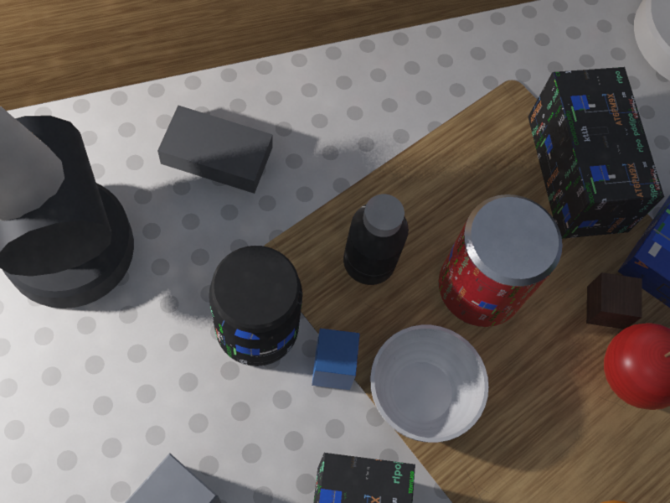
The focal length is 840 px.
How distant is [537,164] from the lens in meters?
0.78

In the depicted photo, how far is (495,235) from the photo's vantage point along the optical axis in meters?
0.62

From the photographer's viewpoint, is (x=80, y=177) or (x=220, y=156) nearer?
(x=80, y=177)

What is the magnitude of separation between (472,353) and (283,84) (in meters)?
0.31

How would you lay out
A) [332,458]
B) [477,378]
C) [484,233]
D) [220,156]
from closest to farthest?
1. [332,458]
2. [484,233]
3. [477,378]
4. [220,156]

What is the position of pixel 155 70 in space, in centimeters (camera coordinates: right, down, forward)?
(-22.7, -22.8, 106.2)

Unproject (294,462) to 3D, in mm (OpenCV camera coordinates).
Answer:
(-32, 165, 659)

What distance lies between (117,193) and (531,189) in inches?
14.54

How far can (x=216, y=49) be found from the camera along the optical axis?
1.06m

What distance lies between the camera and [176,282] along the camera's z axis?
70.7cm

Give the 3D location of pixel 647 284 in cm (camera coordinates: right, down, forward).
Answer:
(26.9, 2.8, 72.5)

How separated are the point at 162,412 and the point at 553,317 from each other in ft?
1.10

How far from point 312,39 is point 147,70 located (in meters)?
0.22

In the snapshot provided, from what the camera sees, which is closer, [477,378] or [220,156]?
[477,378]

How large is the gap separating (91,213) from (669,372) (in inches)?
17.56

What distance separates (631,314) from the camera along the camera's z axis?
0.69 metres

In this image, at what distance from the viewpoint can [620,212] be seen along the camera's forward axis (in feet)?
2.32

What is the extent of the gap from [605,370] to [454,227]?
175mm

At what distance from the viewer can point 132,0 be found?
0.93 meters

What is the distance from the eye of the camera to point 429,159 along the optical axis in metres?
0.77

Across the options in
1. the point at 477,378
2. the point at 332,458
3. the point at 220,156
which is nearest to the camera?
the point at 332,458

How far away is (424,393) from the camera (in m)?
0.68
